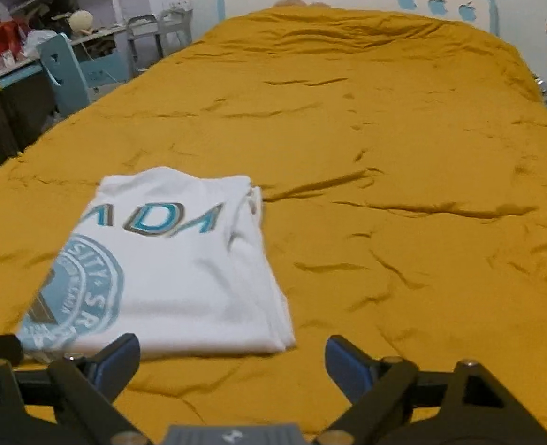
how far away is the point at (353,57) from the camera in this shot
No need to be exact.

Estimated at 144 cm.

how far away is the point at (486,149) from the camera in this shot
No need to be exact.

Estimated at 73 cm.

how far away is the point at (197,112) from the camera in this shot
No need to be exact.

Estimated at 91 cm.

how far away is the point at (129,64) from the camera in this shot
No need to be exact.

Estimated at 182 cm.

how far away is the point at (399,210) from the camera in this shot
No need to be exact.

Estimated at 53 cm.

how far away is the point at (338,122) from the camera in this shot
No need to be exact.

Estimated at 84 cm.

